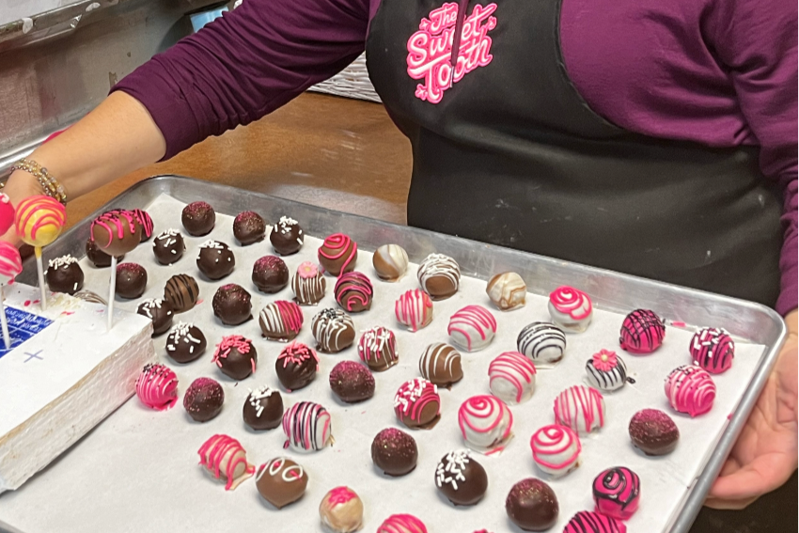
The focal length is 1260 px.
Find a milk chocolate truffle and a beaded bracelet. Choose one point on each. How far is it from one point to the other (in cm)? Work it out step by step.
Milk chocolate truffle: pixel (281, 481), depth: about 88.2 cm
Beaded bracelet: pixel (42, 179), depth: about 115.8 cm
Offset in the image plane: about 33.7 cm
Depth offset = 115.8 - 88.2 = 27.6 cm
Straight-line distance = sqrt(offset in the image plane^2 + depth offset^2) = sqrt(33.7^2 + 27.6^2) = 43.6 cm
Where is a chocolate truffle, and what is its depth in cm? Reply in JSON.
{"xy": [461, 478], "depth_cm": 87.4}
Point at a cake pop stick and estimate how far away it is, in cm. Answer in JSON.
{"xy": [116, 243], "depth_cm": 97.8}
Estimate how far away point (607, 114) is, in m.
1.08
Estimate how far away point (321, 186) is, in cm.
146.0
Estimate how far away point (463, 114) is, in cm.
115.1
